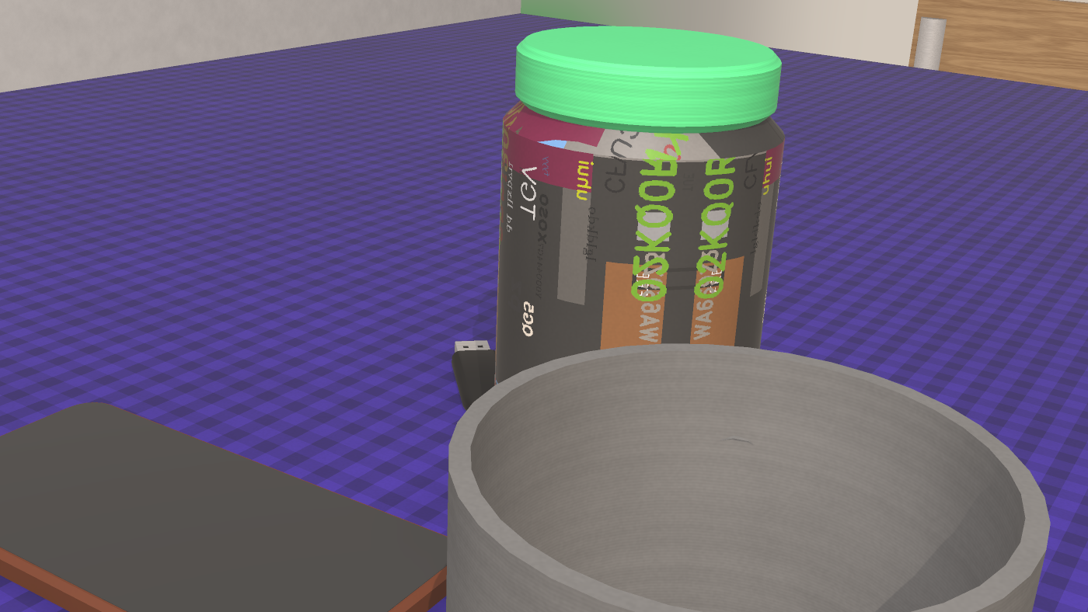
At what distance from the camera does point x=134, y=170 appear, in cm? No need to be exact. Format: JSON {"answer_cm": 66}
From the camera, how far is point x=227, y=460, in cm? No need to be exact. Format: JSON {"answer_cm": 34}
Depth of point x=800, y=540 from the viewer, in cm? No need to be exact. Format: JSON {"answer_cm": 21}
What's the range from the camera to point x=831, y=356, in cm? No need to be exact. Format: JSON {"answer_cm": 46}
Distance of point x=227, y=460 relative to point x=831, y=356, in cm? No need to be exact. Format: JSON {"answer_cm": 23}
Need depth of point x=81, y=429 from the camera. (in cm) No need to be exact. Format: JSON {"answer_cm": 36}
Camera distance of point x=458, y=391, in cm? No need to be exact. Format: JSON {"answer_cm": 41}
